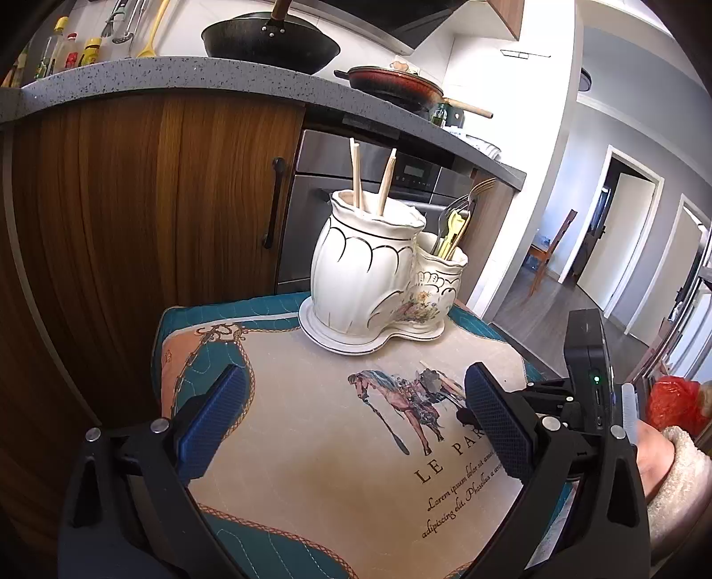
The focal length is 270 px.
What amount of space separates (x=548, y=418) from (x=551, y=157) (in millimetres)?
1248

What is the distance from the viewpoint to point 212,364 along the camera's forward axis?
220mm

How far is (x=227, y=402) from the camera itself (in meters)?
0.088

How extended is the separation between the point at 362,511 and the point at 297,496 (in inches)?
1.87

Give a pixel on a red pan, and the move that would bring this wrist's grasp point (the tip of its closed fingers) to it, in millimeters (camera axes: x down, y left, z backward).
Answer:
(395, 84), offset (-638, -127, -494)

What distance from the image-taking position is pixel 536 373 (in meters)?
0.324

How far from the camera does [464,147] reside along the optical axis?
1.915 feet

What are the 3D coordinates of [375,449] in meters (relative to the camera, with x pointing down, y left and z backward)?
(0.129, -0.019, -0.197)

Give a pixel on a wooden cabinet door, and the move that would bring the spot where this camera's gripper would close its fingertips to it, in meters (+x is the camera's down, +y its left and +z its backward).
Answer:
(155,200), offset (-0.160, 0.269, -0.159)

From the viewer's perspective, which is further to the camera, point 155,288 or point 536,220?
point 536,220

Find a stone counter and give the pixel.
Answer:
[133, 84]

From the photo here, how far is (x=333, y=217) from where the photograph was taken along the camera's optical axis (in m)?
0.227

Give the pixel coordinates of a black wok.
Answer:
[266, 40]

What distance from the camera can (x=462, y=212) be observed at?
1.020 ft

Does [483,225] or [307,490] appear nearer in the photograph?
[307,490]

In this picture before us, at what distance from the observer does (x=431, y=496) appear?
0.165m

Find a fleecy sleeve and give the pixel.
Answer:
(676, 480)

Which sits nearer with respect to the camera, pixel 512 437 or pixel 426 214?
pixel 512 437

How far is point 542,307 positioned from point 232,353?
2478mm

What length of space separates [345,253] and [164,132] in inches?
11.58

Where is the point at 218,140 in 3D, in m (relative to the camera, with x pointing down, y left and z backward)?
(-0.207, 0.183, -0.302)

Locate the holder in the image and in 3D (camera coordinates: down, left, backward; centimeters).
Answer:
(365, 267), at (-2.0, -1.0, -21.6)

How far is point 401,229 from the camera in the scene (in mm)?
205
